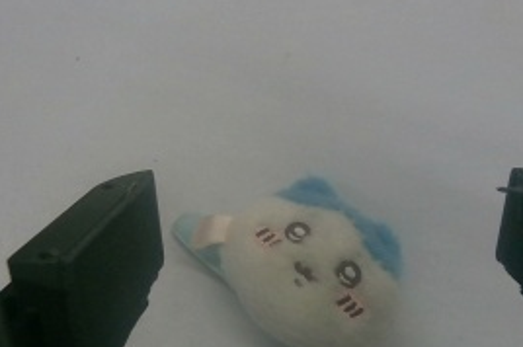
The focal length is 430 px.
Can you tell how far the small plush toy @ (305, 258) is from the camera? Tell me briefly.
Around 13 cm.

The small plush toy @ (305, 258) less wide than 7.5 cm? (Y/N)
Y

